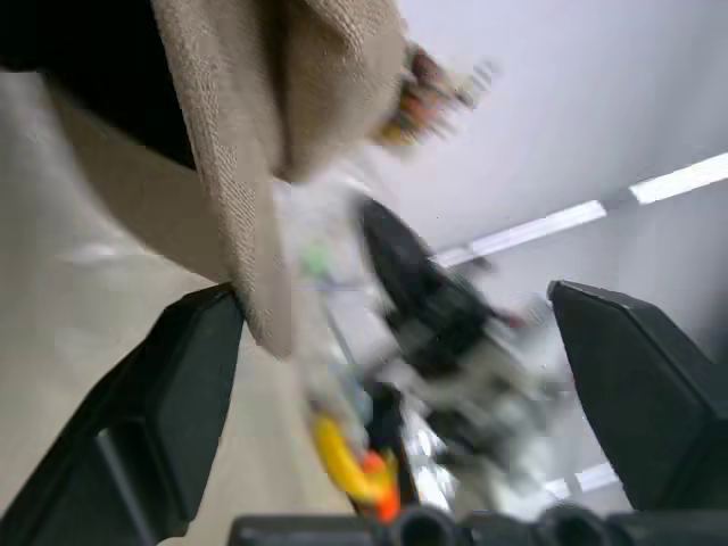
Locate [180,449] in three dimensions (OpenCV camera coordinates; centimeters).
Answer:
(-2.7, 2.6, 6.6)

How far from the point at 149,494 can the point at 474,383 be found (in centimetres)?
19.5

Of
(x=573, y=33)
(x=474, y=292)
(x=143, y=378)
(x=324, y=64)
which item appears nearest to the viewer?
(x=143, y=378)

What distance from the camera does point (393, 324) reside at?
24.7 centimetres

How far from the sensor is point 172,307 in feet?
0.27

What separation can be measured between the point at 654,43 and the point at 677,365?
1056mm

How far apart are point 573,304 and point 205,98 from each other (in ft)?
0.28

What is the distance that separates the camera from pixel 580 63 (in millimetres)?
859

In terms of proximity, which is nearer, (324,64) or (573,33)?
(324,64)

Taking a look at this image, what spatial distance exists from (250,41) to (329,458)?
45.0 centimetres

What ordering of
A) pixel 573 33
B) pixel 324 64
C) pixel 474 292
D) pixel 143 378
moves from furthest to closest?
pixel 573 33, pixel 474 292, pixel 324 64, pixel 143 378

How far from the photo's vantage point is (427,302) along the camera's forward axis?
232 mm

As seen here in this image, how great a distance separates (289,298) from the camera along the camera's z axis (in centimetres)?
12.0

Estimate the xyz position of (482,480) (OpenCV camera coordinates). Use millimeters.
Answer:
(67, 115, 247)

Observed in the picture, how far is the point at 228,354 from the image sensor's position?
3.40 inches

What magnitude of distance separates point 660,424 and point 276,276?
0.08 meters

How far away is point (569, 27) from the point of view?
0.82 meters

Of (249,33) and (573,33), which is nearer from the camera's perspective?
(249,33)

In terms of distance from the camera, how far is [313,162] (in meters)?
0.12

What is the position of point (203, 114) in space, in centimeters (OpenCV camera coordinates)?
(-2.6, -2.7, 7.3)

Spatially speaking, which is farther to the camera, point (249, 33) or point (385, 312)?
point (385, 312)

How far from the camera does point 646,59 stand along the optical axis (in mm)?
870
